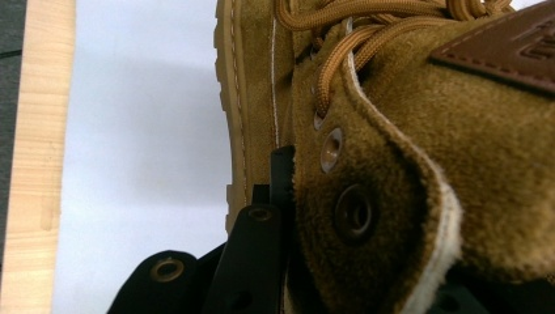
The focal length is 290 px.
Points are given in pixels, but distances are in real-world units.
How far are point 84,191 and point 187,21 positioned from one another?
0.705 ft

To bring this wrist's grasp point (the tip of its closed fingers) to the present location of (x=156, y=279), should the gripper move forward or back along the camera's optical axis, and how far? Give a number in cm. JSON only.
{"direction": "back", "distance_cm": 5.4}

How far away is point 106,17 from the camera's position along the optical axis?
0.296 meters

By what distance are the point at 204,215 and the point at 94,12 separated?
9.58 inches

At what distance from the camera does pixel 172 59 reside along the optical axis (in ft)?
1.037

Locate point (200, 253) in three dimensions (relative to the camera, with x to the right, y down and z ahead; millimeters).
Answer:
(-86, 108, 319)

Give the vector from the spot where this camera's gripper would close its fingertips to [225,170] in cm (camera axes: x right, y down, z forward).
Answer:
(-7.0, 0.8, 21.8)

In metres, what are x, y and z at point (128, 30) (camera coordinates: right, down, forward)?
(-0.160, -0.136, 0.303)

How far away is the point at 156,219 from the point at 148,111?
4.58 inches

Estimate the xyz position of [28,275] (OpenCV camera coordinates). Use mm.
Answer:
(-246, 117, 279)

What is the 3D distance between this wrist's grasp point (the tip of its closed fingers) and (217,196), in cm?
23.1

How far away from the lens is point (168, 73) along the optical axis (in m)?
0.314

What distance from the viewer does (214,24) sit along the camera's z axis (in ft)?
1.093

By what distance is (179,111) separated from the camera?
0.317 meters

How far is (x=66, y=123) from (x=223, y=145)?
16.3 centimetres

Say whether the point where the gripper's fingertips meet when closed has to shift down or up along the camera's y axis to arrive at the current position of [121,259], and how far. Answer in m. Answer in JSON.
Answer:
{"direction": "down", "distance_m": 0.099}

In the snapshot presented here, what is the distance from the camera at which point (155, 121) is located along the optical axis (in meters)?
0.308

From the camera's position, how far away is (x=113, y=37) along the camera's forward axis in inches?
11.72

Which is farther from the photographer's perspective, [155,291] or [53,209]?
[53,209]

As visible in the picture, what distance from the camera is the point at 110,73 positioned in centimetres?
29.6

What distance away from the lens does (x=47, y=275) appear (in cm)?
28.3

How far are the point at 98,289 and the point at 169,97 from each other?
21.2cm

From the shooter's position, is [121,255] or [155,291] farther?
[121,255]

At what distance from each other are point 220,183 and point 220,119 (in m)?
0.075
